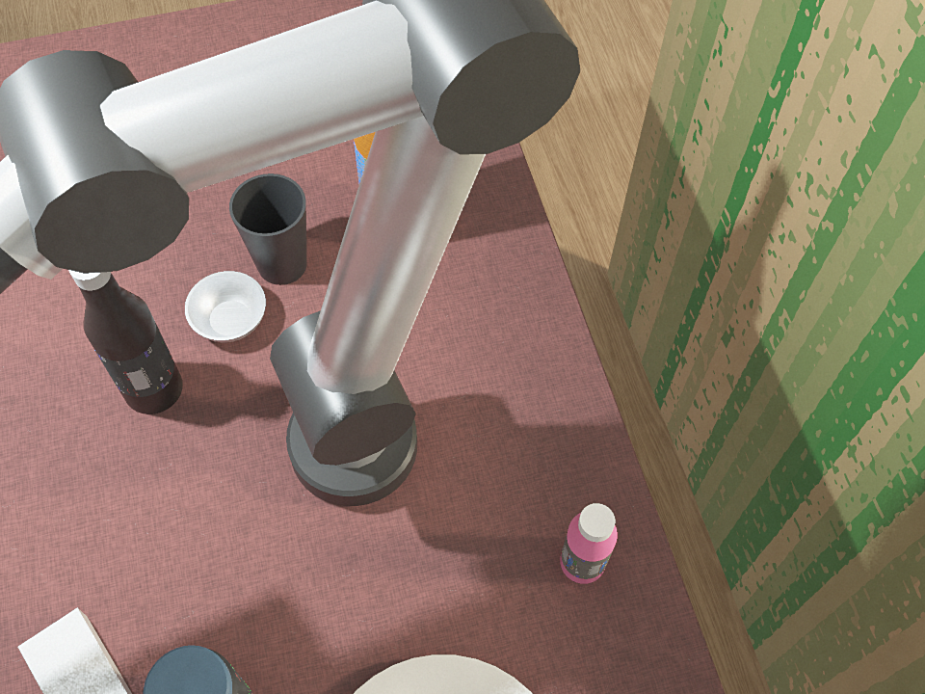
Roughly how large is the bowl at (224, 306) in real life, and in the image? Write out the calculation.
Real span ≈ 8.1 cm
Edge pixels: (185, 306), (264, 306)
Span in pixels = 264 - 185 = 79 px
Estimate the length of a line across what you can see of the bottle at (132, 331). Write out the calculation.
Real span ≈ 5.7 cm
Edge pixels: (95, 351), (154, 321)
Span in pixels = √((154 - 95)² + (351 - 321)²) = 66 px
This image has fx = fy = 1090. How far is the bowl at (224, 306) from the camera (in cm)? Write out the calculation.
Depth = focal length · real span / span in pixels = 1090 · 8.1 / 79 = 111.8 cm
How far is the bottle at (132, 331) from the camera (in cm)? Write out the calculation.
Depth = focal length · real span / span in pixels = 1090 · 5.7 / 66 = 94.1 cm
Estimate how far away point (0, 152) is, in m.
1.250
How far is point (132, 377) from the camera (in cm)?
102.4
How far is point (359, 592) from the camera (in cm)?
101.1
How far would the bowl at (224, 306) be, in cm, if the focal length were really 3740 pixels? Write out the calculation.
Depth = focal length · real span / span in pixels = 3740 · 8.1 / 79 = 383.5 cm
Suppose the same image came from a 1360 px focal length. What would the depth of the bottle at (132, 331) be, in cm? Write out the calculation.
Depth = focal length · real span / span in pixels = 1360 · 5.7 / 66 = 117.5 cm
